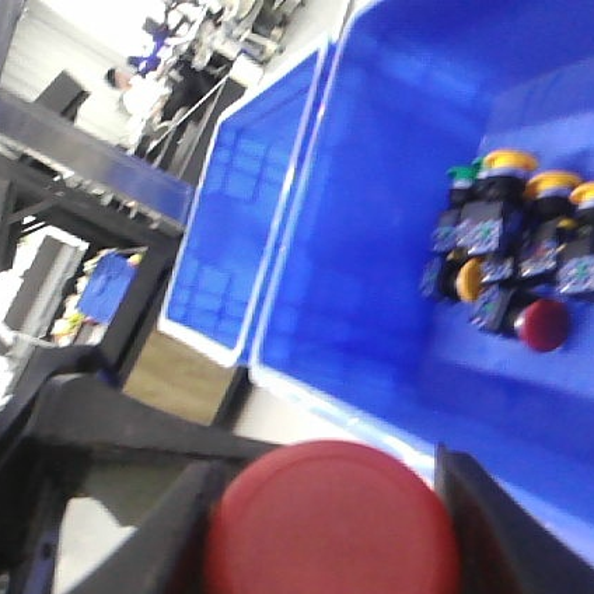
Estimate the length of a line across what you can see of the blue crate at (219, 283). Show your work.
Real size: about 31.9 cm
Edges: (200, 351), (278, 80)
Apparent size = sqrt((278 - 200)^2 + (351 - 80)^2) = 282 px
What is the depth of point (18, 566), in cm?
17.4
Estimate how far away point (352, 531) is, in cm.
10.3
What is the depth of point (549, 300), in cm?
48.8
